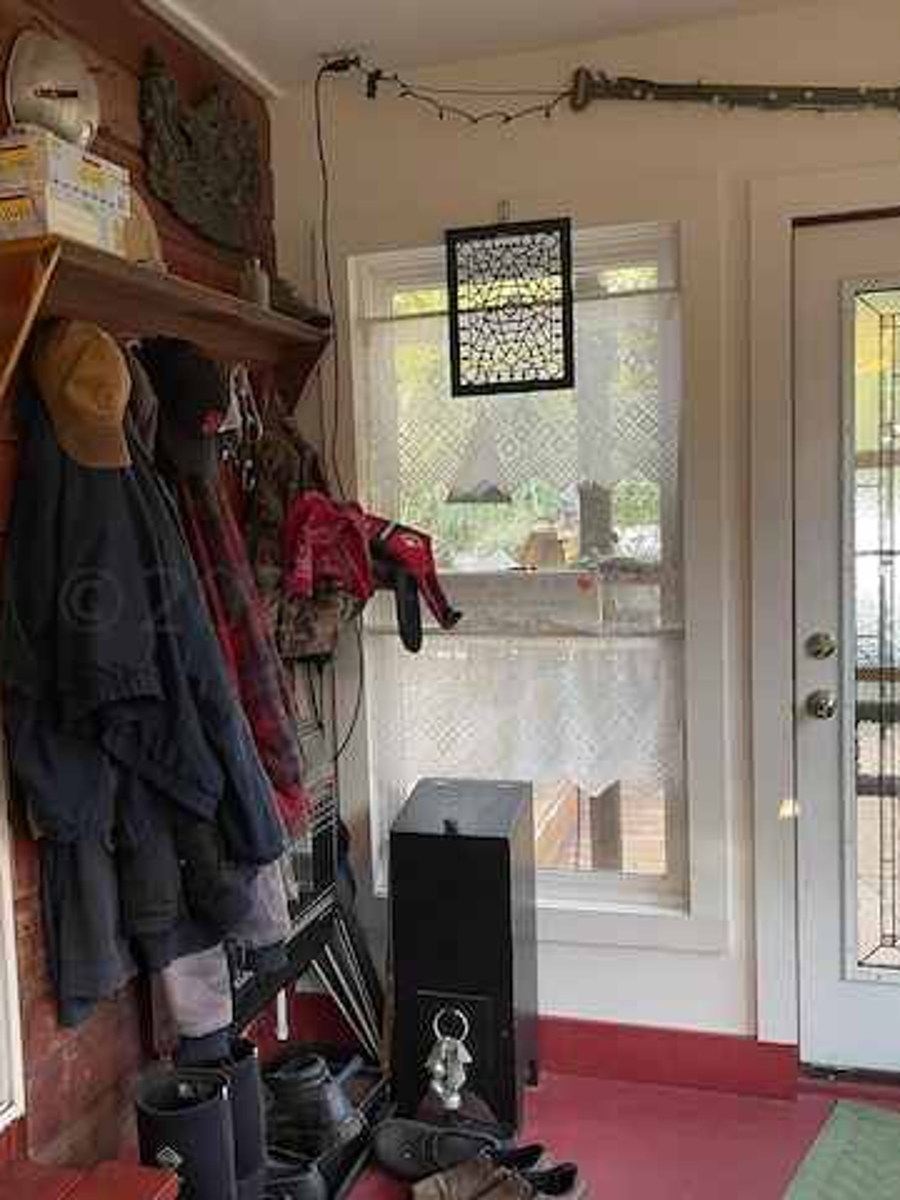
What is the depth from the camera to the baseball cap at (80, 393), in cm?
175.7
